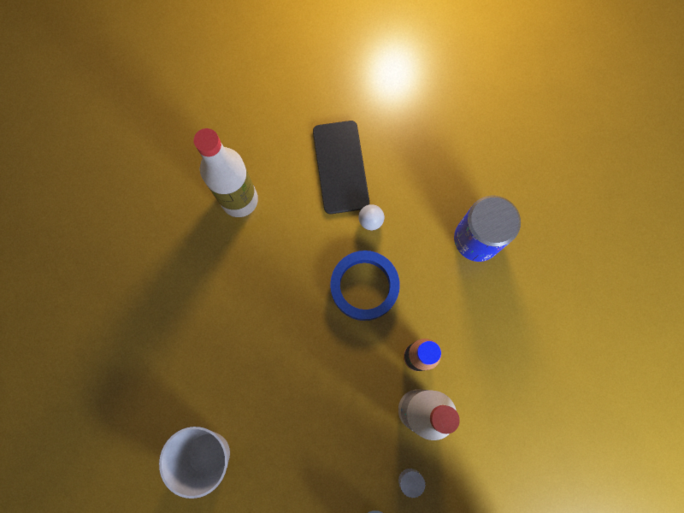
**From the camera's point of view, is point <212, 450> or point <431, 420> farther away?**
point <212, 450>

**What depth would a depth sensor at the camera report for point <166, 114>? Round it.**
approx. 0.96 meters

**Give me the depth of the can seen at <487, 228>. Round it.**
approx. 0.80 meters

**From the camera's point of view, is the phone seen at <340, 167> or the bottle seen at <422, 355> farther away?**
the phone

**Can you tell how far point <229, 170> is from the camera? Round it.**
approx. 0.76 meters

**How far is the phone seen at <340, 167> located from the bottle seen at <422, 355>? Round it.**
approx. 0.34 meters

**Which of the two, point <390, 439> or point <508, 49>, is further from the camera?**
point <508, 49>

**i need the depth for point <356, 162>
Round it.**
approx. 0.93 meters

